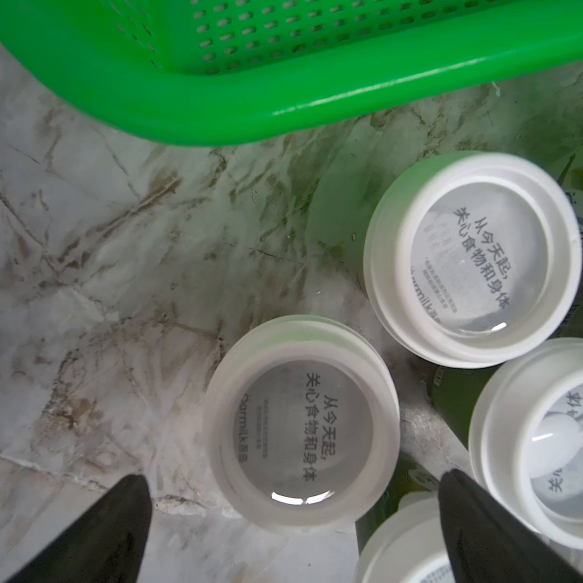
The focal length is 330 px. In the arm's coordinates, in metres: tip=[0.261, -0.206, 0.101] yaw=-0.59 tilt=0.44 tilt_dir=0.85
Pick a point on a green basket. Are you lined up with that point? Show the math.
Green basket: pixel (154, 76)
Going straight down, the gripper lands at: (284, 391)
Gap right in the picture ≈ -0.035 m
Gap up in the picture ≈ 0.105 m
Picture right, in the arm's axes = (cos(yaw), sin(yaw)) = (cos(-0.59), sin(-0.59)) = (0.831, -0.556)
Picture up, in the arm's axes = (-sin(yaw), cos(yaw)) = (0.556, 0.831)
Move = gap right · picture right + gap up · picture up = -0.035 · (0.831, -0.556) + 0.105 · (0.556, 0.831) = (0.029, 0.107) m
Goal = tip + move = (0.261, -0.206) + (0.029, 0.107) = (0.290, -0.099) m
Distance to move = √(0.029² + 0.107²) = 0.111 m
Lined up (within 0.02 m)? 0.111 ≥ 0.02, so no
